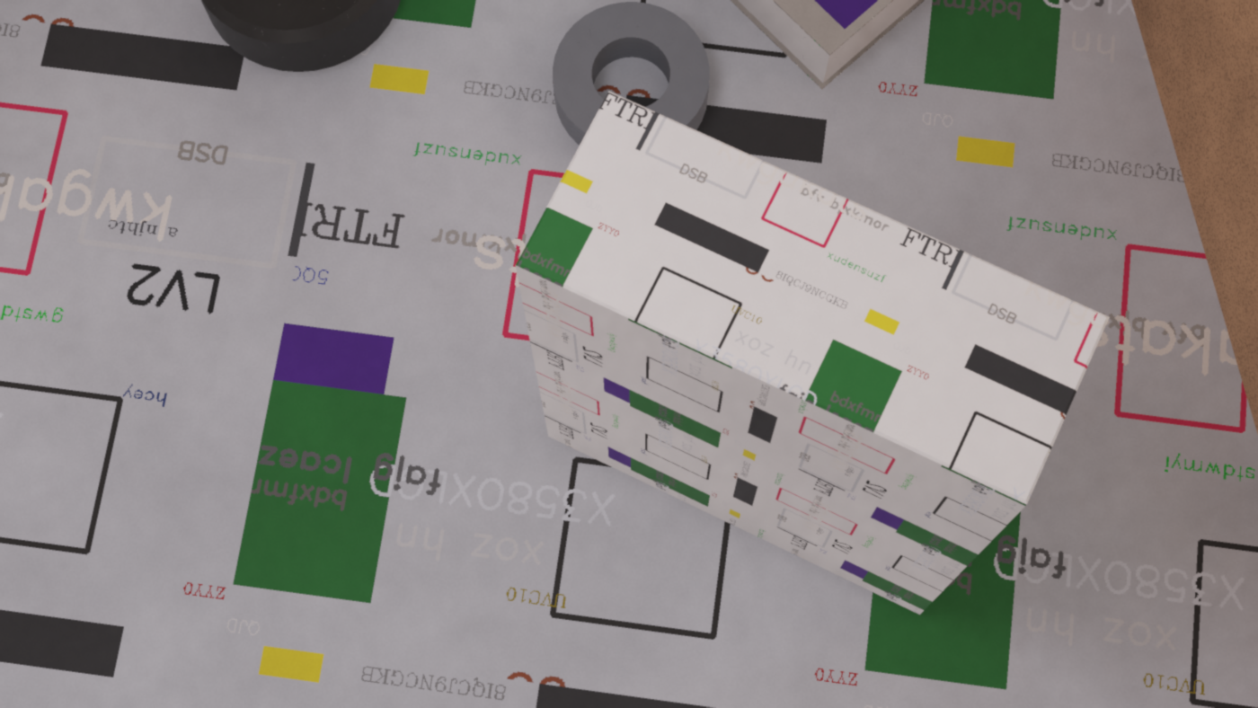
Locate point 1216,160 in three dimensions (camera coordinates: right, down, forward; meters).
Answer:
(0.228, -0.075, 0.736)

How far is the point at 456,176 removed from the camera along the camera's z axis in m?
0.78

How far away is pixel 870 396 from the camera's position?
533 mm

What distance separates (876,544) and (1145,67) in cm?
26.4

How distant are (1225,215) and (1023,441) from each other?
0.25 meters

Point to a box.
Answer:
[792, 355]

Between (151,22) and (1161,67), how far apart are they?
42.0 centimetres

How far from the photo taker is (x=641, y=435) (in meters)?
0.67

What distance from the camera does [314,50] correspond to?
2.523 ft

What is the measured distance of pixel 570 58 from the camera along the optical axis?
0.77 metres

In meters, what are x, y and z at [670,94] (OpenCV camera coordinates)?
(0.017, -0.105, 0.766)

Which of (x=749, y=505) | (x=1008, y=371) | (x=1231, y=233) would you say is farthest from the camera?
(x=1231, y=233)

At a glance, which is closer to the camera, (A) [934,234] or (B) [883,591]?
(B) [883,591]

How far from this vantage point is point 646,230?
547 mm

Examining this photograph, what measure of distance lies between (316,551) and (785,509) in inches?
7.44

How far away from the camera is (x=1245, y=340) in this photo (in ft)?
2.42

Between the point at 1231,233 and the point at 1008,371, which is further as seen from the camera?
the point at 1231,233

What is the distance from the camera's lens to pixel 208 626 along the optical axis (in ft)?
2.38
